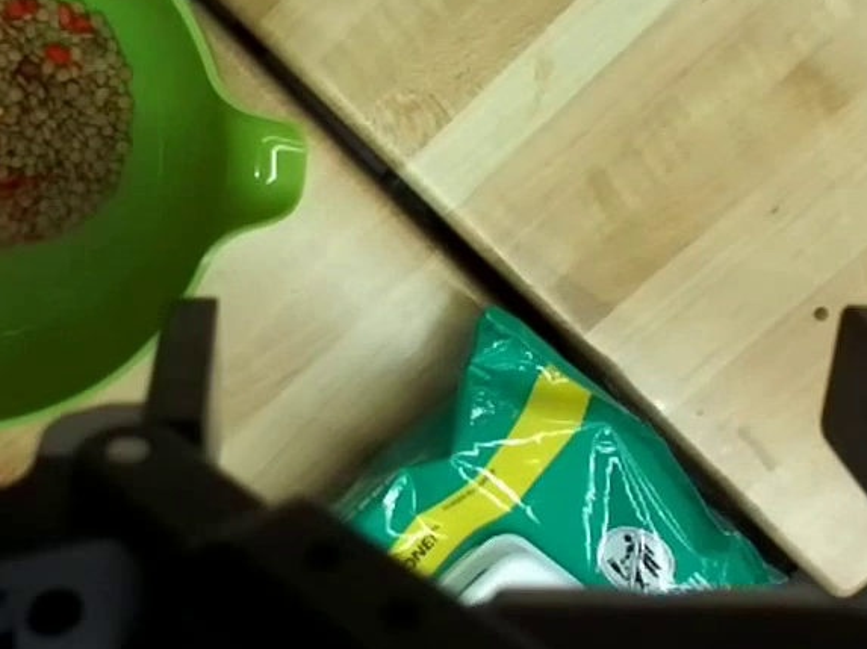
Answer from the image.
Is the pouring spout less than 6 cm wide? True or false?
True.
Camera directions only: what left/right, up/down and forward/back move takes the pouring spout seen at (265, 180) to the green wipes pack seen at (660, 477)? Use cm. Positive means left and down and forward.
(-15.0, 11.2, 8.0)
